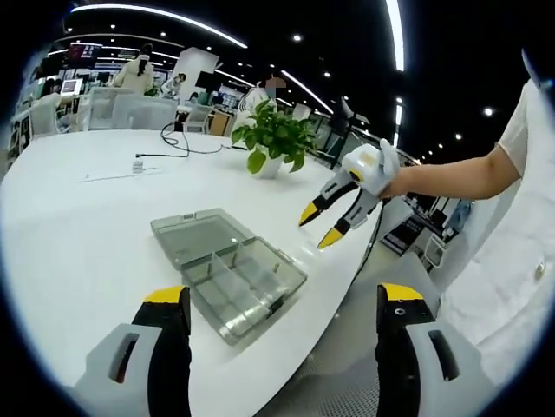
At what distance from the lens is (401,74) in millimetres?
2264

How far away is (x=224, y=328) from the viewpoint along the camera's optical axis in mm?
159

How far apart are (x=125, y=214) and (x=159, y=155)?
0.396 meters

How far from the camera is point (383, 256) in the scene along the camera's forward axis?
88.53 inches

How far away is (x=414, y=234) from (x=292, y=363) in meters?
2.998

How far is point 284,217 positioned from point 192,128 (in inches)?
107.85

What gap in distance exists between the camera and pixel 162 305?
0.228 feet

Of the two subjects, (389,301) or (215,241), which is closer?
(389,301)

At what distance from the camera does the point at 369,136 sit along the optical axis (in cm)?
498.6

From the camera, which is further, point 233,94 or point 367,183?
point 233,94

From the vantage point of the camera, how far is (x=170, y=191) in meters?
0.411

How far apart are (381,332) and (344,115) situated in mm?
2297

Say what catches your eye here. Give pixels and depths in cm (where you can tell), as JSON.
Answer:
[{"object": "potted plant", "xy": [273, 143], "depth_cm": 68.2}, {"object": "box", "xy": [230, 274]}]

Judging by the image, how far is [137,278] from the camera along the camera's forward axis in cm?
18.9

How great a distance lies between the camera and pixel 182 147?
0.738m

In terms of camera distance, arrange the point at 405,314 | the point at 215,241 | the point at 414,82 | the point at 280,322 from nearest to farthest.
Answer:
the point at 405,314 < the point at 280,322 < the point at 215,241 < the point at 414,82

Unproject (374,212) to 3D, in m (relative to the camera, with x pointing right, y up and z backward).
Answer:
(0.608, -0.030, -1.093)

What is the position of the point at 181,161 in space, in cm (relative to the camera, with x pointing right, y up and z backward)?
(-37.6, 17.6, -60.0)
